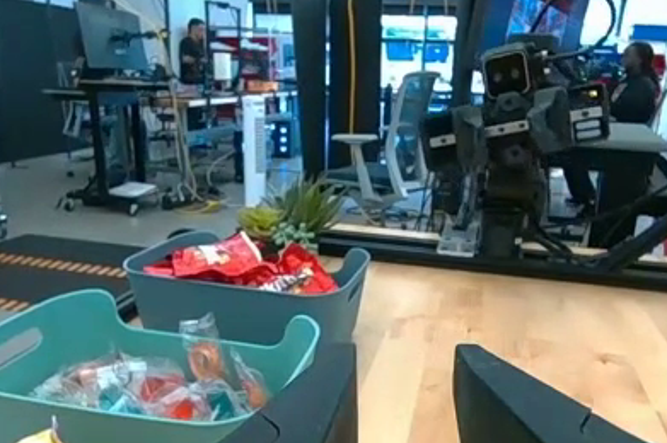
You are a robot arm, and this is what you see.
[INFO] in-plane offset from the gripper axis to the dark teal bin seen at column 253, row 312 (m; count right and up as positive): -0.101, -0.126
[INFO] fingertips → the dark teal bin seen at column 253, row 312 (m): 0.344
